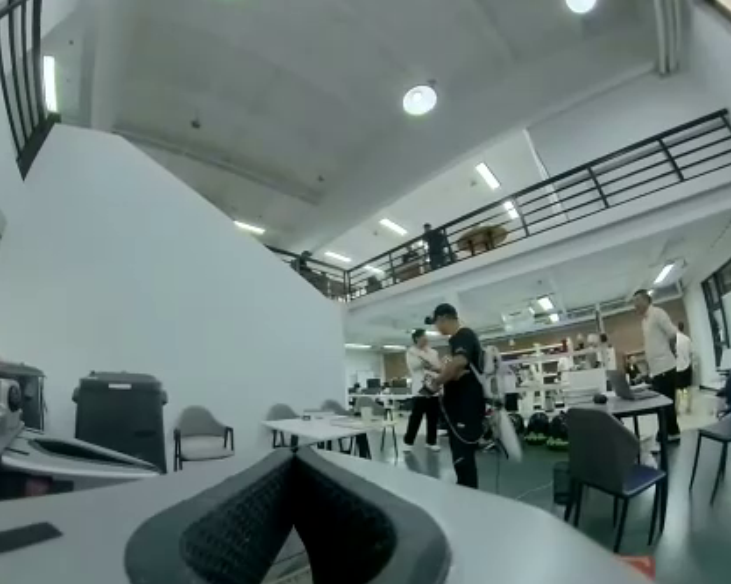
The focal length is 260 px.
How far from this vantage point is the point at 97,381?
95.6 cm

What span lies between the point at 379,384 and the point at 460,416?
7.011m

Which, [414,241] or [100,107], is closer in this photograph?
[100,107]

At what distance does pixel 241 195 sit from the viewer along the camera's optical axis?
19.620 ft

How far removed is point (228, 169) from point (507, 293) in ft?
20.208

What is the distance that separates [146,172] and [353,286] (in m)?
5.016

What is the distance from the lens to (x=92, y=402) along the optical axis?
0.900m

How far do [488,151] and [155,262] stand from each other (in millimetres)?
6361

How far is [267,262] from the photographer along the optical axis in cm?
295.8

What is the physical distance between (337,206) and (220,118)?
3369 millimetres

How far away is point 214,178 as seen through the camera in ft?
17.330

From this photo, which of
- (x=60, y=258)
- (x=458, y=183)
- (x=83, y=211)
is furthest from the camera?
(x=458, y=183)

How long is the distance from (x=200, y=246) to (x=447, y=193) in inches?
238.75

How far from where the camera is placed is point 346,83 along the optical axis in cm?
411.7

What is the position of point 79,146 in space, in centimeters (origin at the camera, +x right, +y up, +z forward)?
(-260.8, 156.4, 147.5)

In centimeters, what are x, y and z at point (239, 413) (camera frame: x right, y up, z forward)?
(-117.6, -117.5, 218.6)

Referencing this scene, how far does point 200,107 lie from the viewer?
380.5 cm

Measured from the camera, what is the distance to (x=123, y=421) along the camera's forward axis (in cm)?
98.2

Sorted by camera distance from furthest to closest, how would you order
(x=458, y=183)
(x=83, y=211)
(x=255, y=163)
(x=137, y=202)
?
(x=458, y=183) → (x=255, y=163) → (x=137, y=202) → (x=83, y=211)

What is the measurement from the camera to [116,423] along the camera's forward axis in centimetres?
95.1

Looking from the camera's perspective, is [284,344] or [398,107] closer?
[284,344]

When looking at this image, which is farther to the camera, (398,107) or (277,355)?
(398,107)

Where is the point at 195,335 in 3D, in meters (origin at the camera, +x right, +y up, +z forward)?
(-1.535, -0.387, 2.060)
